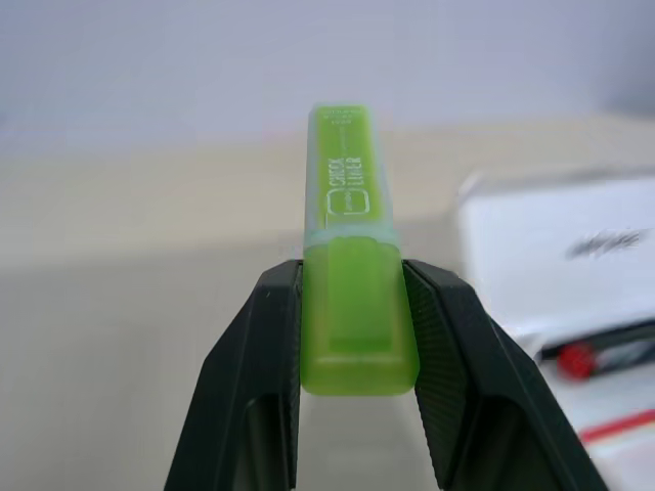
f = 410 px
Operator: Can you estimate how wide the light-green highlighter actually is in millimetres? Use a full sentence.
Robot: The true width of the light-green highlighter is 24 mm.
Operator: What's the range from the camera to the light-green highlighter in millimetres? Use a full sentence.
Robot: By my estimate, the light-green highlighter is 89 mm from the camera.
